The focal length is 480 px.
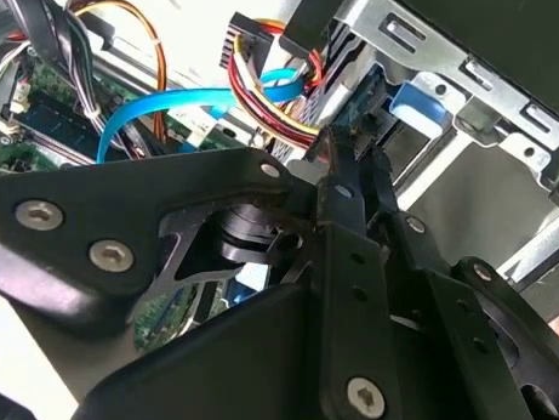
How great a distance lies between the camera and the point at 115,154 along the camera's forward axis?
12.24 inches

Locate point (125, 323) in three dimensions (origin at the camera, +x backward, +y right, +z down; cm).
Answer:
(-7.2, -2.2, 1.6)

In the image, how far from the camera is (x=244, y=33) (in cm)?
15.4

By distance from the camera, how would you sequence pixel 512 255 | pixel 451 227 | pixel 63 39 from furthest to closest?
pixel 451 227, pixel 63 39, pixel 512 255

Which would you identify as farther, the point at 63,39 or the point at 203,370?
the point at 63,39

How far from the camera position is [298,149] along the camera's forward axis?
0.532ft

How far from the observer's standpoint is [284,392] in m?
0.067

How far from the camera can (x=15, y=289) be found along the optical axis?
0.224 ft

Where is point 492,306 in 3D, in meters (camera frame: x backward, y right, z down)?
(-0.107, 0.049, 0.022)

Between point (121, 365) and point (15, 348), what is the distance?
0.015 metres

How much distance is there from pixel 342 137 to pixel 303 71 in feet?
0.240

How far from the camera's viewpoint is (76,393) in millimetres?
63

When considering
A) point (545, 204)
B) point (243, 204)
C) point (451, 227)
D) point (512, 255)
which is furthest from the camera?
point (451, 227)

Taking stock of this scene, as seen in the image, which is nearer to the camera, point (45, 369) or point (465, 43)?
point (45, 369)

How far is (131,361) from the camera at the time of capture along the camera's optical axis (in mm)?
70

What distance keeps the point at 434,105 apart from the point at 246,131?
0.196 metres

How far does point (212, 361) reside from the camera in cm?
6.7

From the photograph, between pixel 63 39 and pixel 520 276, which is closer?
pixel 520 276

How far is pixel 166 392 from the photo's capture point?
0.200 ft

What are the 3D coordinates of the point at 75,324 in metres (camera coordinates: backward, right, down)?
(-0.069, -0.028, 0.016)

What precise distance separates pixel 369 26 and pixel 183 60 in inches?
8.21

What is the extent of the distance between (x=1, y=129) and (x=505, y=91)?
0.297m

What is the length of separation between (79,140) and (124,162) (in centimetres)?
23.4
